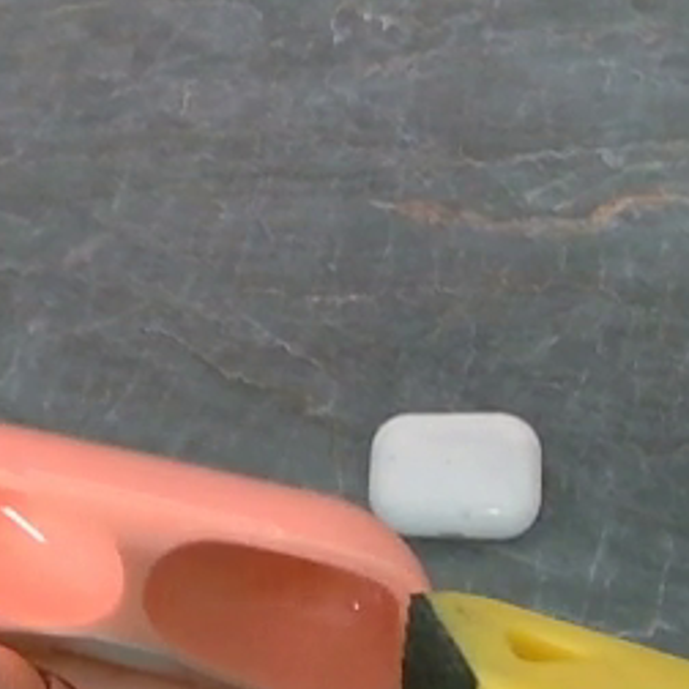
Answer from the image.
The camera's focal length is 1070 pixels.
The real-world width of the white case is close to 59 mm.
